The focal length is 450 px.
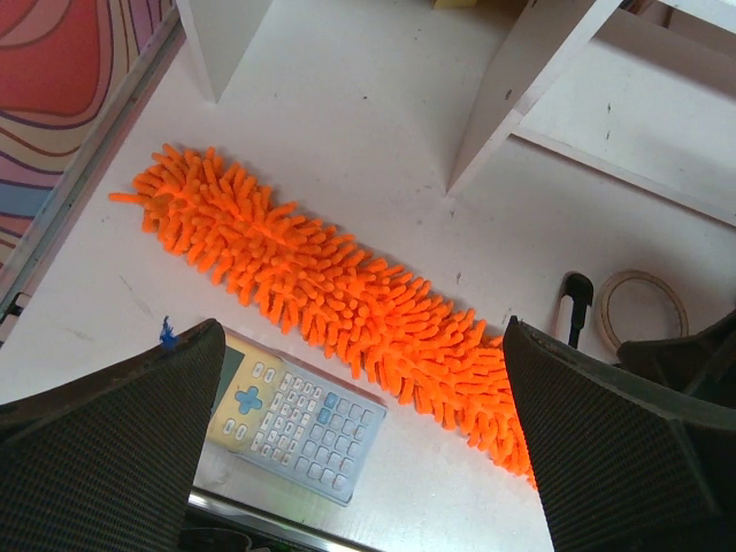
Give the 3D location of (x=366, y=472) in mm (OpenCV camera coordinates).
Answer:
(-2, 157, 360)

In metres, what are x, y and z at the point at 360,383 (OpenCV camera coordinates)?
(-0.006, 0.090, 0.376)

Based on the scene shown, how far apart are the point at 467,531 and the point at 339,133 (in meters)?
0.367

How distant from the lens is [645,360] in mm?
317

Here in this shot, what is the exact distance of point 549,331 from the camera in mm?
418

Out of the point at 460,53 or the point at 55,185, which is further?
the point at 460,53

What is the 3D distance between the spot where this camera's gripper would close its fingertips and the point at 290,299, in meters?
0.220

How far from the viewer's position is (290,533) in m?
0.340

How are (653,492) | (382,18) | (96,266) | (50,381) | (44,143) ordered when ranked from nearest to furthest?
(653,492) < (50,381) < (96,266) < (44,143) < (382,18)

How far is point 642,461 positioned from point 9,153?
0.465 metres

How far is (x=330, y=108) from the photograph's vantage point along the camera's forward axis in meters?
0.442

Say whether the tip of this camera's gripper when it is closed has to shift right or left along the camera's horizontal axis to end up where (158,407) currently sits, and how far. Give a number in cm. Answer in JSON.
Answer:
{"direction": "left", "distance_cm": 4.6}

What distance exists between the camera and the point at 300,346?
1.235 ft

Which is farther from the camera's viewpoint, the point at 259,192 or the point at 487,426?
the point at 259,192

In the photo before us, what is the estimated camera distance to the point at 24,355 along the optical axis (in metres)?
0.344

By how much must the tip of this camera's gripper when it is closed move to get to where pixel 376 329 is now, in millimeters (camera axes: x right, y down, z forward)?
(8, 24, 202)

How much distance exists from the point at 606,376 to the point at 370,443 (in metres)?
0.285

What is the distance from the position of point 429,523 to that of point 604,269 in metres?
0.288

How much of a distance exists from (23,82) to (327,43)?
0.879 ft

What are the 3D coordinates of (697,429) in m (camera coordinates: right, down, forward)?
(0.046, 0.021, 0.062)

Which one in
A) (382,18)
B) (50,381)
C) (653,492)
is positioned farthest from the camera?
(382,18)

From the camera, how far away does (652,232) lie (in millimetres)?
464

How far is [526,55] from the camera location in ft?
1.076

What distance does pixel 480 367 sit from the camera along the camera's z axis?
36.0cm

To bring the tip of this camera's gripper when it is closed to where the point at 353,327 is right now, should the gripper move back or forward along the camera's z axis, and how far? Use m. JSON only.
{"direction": "forward", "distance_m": 0.202}

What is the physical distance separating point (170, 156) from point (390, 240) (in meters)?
0.201

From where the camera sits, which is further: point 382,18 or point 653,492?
point 382,18
